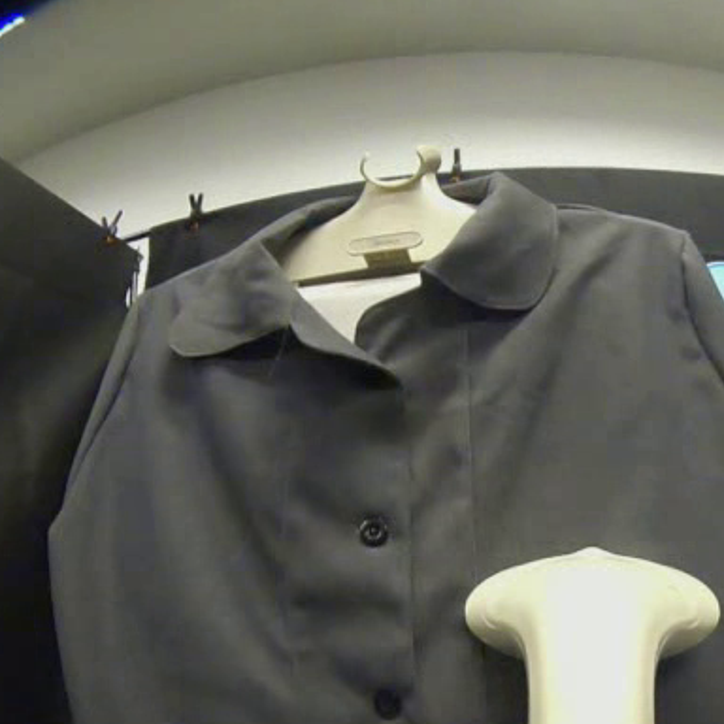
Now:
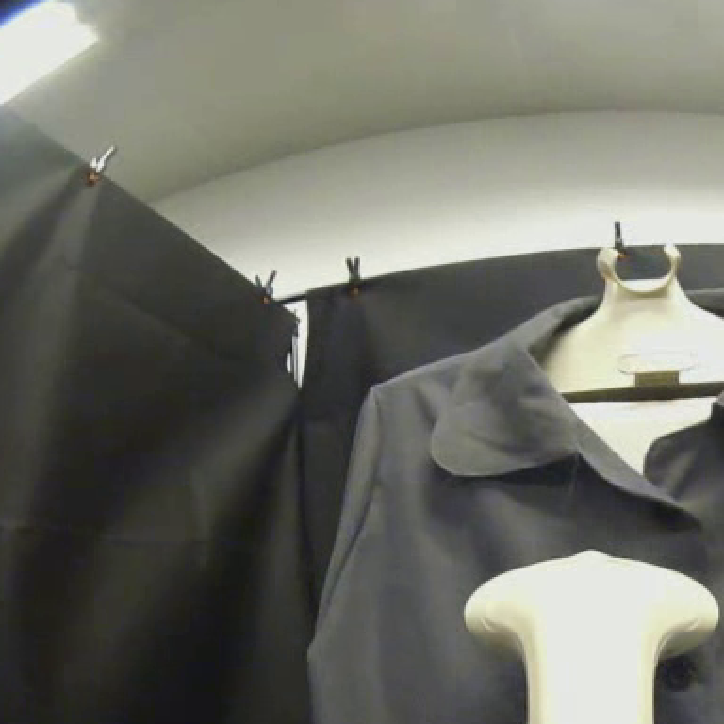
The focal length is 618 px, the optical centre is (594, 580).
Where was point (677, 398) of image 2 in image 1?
[404, 274]
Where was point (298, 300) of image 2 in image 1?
[142, 238]
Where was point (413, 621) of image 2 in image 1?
[144, 503]
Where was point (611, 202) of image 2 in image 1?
[463, 135]
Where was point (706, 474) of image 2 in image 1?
[414, 337]
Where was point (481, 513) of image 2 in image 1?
[206, 390]
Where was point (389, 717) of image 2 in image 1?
[114, 590]
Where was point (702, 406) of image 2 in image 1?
[416, 275]
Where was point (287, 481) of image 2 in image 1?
hidden
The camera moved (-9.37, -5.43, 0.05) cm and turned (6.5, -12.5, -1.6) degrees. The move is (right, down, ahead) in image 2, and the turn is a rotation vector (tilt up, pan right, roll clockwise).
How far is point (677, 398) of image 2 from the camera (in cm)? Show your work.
Match in image 1: (404, 274)
Lens distortion: too large to triangulate
Depth by eye ~ 38.8 cm
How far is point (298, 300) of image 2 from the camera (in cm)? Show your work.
Match in image 1: (142, 238)
Lens distortion: too large to triangulate
Depth by eye ~ 126.9 cm
